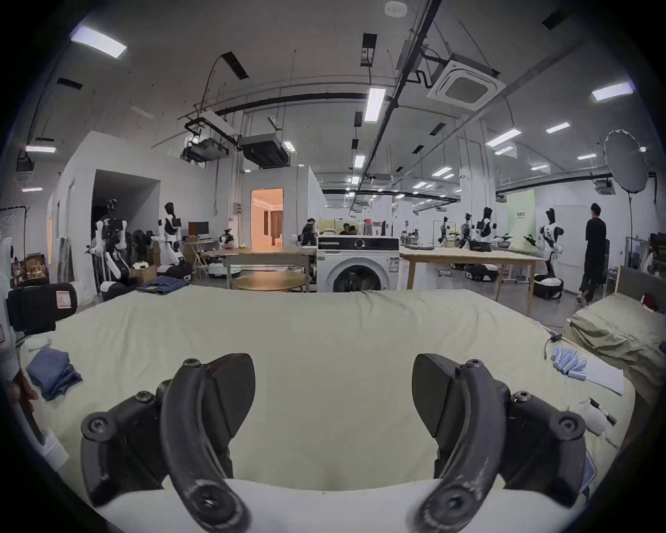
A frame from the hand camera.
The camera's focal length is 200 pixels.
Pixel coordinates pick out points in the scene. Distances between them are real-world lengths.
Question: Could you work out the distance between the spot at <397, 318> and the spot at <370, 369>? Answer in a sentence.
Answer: Measured in 3D, the distance from the spot at <397, 318> to the spot at <370, 369> is 29.9 centimeters.

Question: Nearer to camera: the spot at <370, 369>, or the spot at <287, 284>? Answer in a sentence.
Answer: In the depth comparison of the spot at <370, 369> and the spot at <287, 284>, the closer one is the spot at <370, 369>.

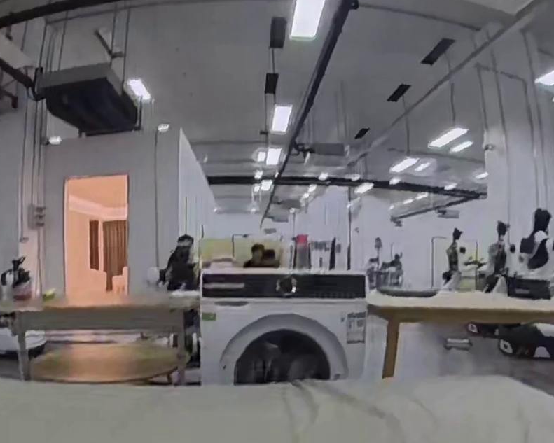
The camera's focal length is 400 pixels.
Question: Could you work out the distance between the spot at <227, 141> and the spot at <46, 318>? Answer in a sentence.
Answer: Measured in 3D, the distance from the spot at <227, 141> to the spot at <46, 318> is 796.0 centimeters.

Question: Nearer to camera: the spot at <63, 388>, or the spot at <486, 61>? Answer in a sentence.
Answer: In the depth comparison of the spot at <63, 388> and the spot at <486, 61>, the closer one is the spot at <63, 388>.

